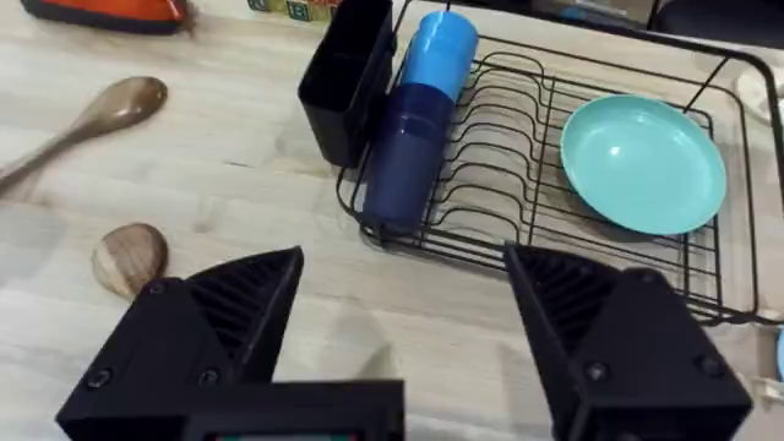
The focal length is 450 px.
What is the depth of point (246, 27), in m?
0.610
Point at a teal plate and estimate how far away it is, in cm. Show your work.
Position in the image: (641, 158)
Opposite edges: (565, 125), (720, 203)
Span in the image = sqrt((720 - 565)^2 + (203 - 125)^2) = 174 px
Actual span ≈ 17.7 cm
Distance from the camera = focal length * actual span / span in the image = 450 * 17.7 / 174 = 45.8 cm
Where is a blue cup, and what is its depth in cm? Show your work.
Position in the image: (445, 42)
Opposite edges: (412, 42), (471, 63)
Span in the image = sqrt((471 - 412)^2 + (63 - 42)^2) = 63 px
Actual span ≈ 6.9 cm
Distance from the camera = focal length * actual span / span in the image = 450 * 6.9 / 63 = 49.3 cm
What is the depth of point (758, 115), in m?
0.558
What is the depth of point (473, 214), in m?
0.490
